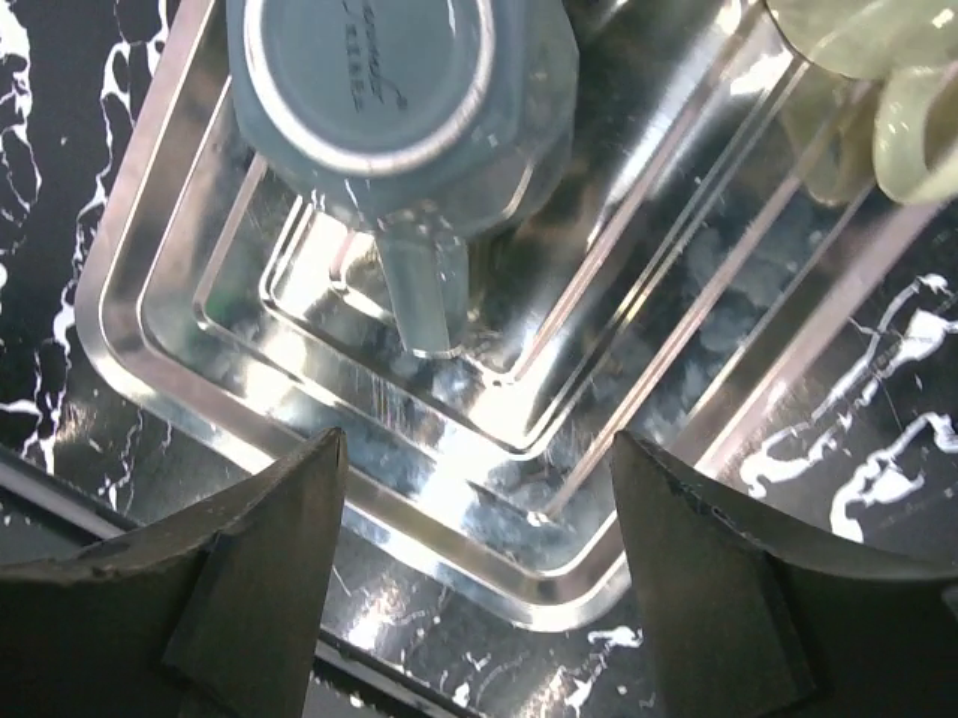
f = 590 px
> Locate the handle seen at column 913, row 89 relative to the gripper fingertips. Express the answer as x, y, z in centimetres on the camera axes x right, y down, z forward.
14.4, -11.1, 4.3
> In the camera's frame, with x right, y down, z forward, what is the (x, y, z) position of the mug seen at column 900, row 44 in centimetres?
13.7, -10.6, 19.1
